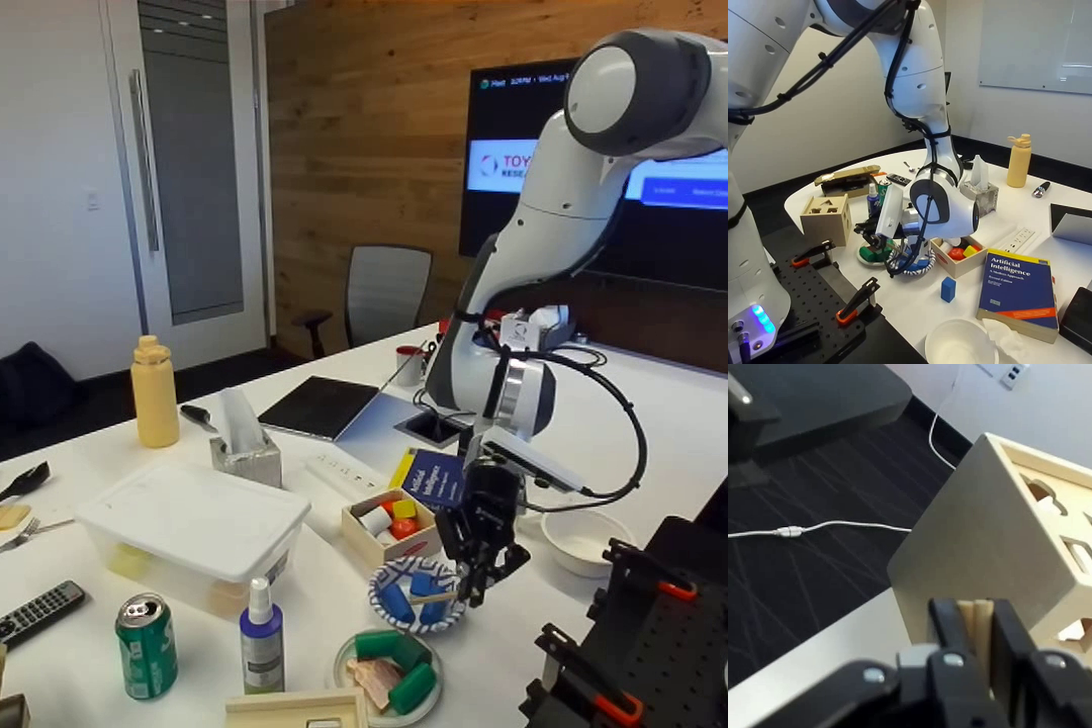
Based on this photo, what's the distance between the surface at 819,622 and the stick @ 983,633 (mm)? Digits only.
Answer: 1392
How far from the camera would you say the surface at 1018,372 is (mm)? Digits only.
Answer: 2532
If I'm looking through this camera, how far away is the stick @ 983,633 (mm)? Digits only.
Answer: 163
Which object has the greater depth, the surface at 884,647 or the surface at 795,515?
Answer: surface at 795,515
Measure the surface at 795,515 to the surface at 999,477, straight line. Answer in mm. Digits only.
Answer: 1498
